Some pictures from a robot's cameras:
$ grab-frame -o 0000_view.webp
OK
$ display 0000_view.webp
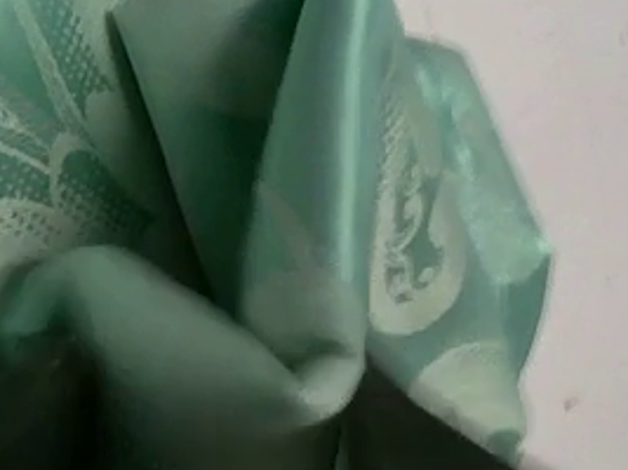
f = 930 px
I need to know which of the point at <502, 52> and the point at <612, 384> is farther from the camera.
The point at <612, 384>.
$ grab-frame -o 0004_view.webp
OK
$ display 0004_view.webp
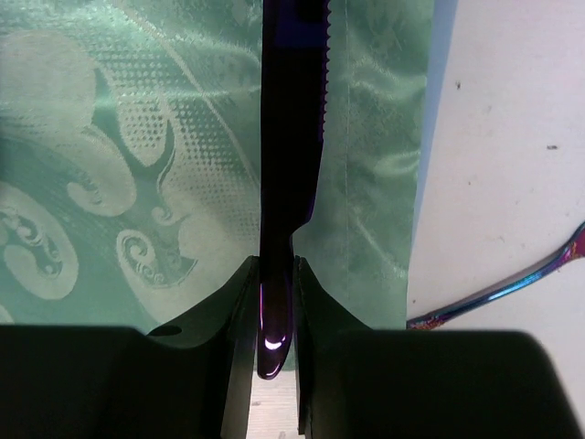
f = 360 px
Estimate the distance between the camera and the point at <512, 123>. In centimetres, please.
13.9cm.
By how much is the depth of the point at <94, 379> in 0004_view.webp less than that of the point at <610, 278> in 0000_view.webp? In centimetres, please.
40.2cm.
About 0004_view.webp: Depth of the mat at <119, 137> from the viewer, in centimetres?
13.9cm.
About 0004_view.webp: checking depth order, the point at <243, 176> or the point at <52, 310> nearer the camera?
The point at <243, 176>.
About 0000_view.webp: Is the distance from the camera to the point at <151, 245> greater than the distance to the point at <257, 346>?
Yes.
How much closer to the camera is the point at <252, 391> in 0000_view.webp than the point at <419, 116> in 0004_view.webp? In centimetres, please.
2.0cm.
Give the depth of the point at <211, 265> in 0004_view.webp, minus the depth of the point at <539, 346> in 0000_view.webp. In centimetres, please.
-18.9cm.
